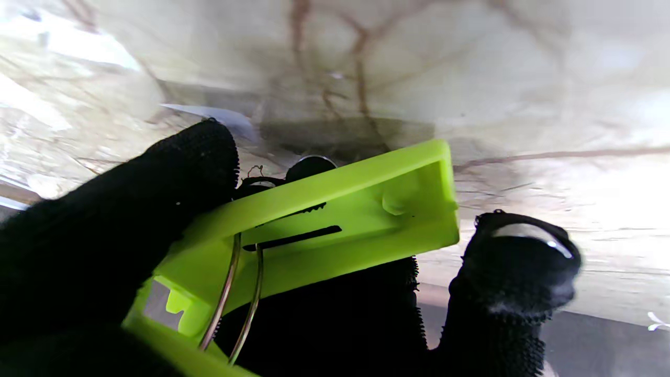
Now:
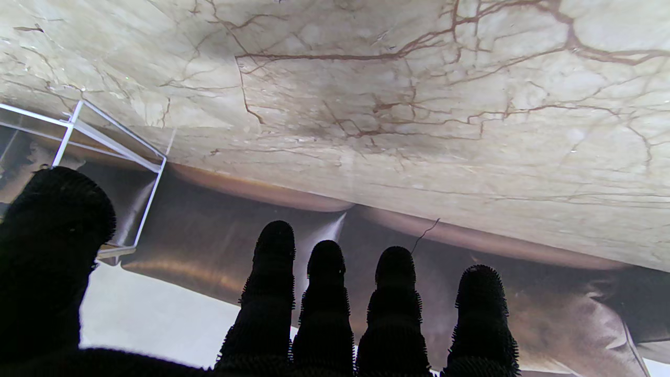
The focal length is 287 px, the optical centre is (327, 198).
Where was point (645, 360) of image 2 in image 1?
out of view
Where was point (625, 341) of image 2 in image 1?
out of view
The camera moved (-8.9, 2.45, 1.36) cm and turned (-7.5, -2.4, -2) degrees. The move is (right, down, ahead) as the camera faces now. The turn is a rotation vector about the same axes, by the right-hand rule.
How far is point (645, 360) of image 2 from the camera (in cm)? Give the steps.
Same point in image 1: out of view, so can't triangulate
Estimated depth ≈ 37.2 cm
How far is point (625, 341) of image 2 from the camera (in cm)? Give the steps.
Same point in image 1: out of view, so can't triangulate
Estimated depth ≈ 38.3 cm
